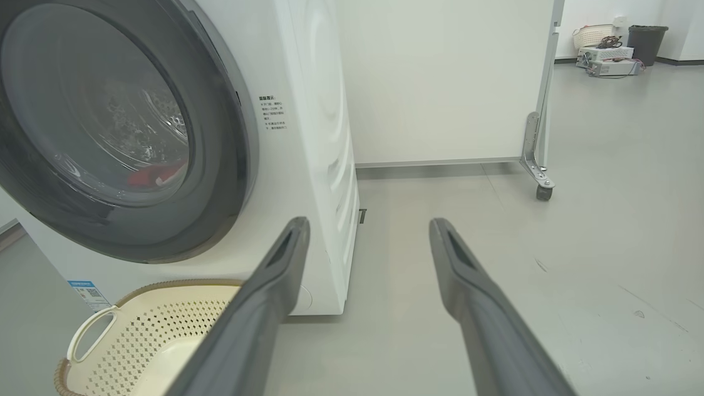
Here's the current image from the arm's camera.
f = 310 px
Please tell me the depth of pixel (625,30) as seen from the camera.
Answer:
Pixel (625,30) sits about 2438 mm away.
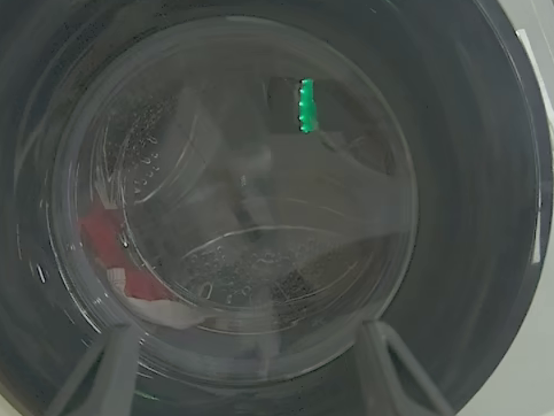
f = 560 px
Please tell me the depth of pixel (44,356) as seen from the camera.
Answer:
Pixel (44,356) sits about 425 mm away.
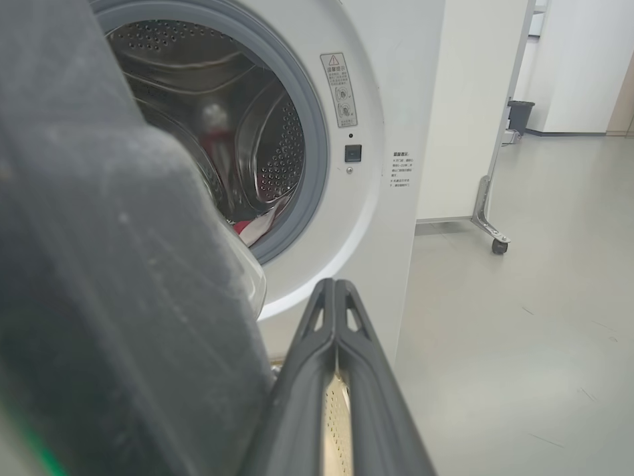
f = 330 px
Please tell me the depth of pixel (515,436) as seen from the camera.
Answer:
Pixel (515,436) sits about 528 mm away.
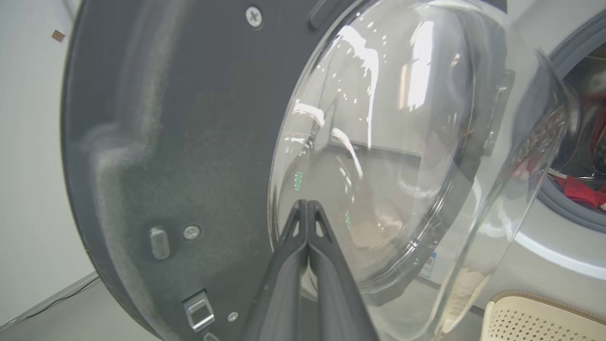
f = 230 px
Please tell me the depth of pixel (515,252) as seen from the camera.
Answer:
Pixel (515,252) sits about 406 mm away.
